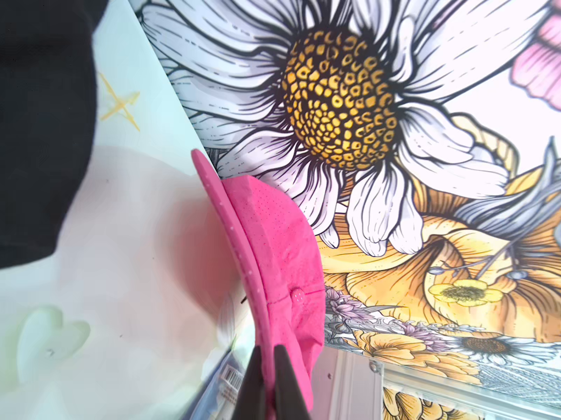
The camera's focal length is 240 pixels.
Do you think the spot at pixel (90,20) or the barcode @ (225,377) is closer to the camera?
That's the spot at pixel (90,20).
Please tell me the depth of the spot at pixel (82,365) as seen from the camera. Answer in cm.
About 13.3 cm.
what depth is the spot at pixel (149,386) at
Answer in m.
0.175 m from the camera.
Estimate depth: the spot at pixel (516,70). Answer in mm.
It's 138 mm away.
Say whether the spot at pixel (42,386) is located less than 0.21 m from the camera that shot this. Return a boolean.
true
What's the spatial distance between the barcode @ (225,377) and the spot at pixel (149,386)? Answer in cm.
Estimated: 8.1 cm.
